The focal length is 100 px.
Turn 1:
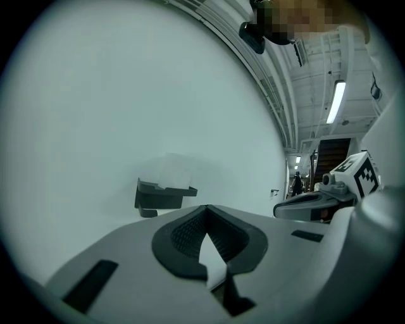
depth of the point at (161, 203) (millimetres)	294
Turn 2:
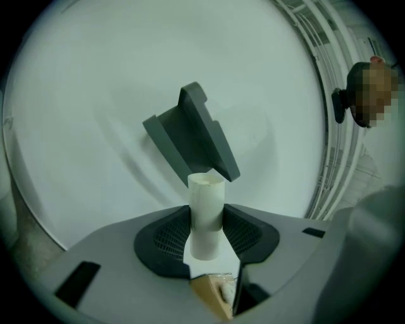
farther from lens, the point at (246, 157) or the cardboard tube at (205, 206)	point at (246, 157)
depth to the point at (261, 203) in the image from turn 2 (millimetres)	376
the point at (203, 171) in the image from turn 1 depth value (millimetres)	417
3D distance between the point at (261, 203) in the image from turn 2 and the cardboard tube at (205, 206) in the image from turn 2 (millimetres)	424
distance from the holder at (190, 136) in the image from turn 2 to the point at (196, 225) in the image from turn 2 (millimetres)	167
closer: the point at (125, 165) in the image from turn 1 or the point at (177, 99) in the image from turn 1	point at (125, 165) in the image from turn 1
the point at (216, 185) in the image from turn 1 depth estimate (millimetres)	471
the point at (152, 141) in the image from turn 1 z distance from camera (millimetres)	283
